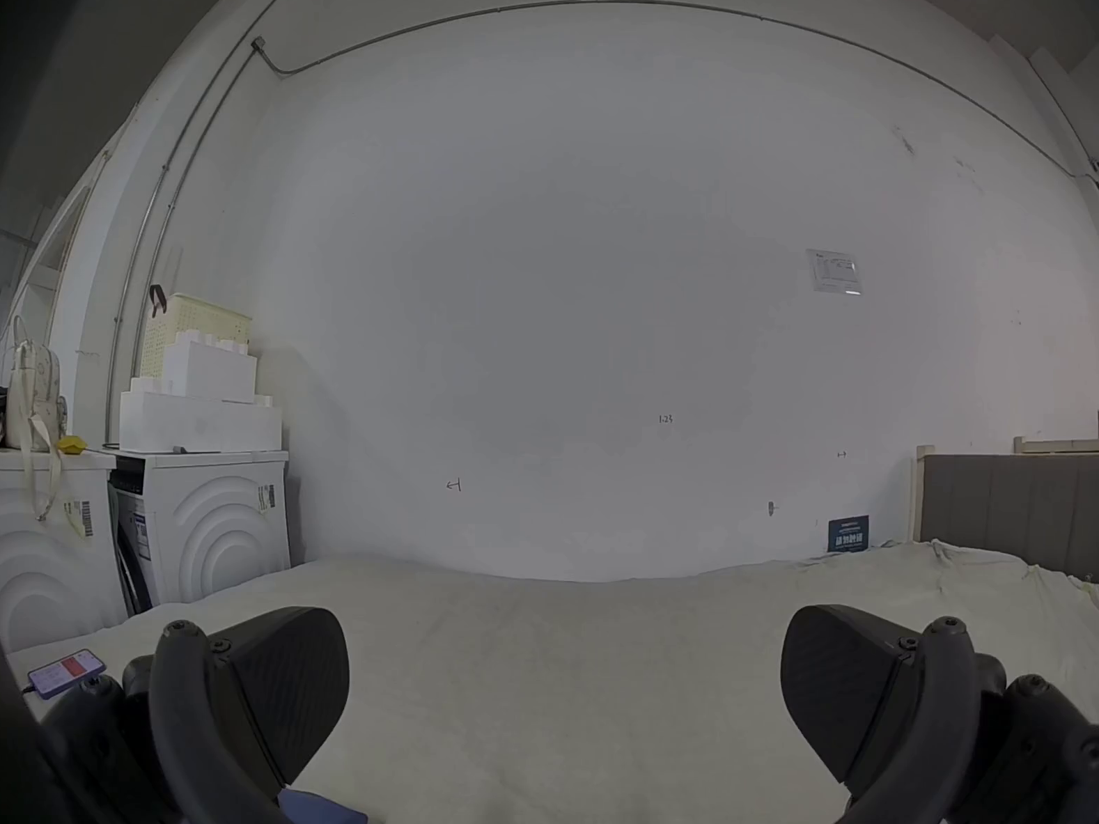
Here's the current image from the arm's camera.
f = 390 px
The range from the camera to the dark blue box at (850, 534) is 106.5 centimeters.
